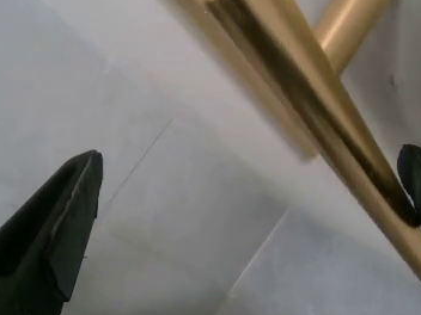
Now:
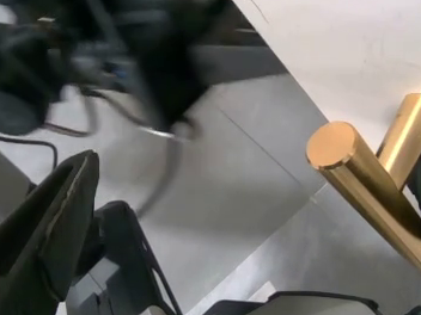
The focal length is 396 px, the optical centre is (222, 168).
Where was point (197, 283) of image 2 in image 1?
out of view
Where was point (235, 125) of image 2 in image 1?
[123, 246]
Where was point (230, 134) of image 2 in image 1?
[120, 256]
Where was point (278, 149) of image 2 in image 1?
[177, 258]
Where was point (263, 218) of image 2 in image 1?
out of view
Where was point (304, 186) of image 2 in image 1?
[220, 283]
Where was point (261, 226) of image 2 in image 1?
out of view
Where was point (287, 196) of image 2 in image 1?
[200, 301]
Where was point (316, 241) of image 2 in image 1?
out of view
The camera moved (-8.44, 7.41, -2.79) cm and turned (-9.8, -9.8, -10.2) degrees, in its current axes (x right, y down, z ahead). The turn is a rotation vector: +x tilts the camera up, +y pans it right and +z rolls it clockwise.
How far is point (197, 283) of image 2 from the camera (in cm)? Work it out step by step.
Same point in image 1: out of view, so can't triangulate
Depth ≈ 101.5 cm
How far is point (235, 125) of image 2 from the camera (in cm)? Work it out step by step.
Same point in image 1: (123, 246)
Lens distortion: small
Corrected for the turn = (123, 246) rotated by (9.8, 9.8, 10.2) degrees = (188, 164)
Shift in x = 188 - 235 = -47 px
Pixels from centre = 188 - 222 = -34 px
Depth = (focal length · move right - pixels from centre · move ahead) / shift = (396 · (-8.44) - (-34) · (-2.79)) / (-47) = (-3342.24 - 94.86) / (-47) = -3437.1 / (-47) = 73.1 cm
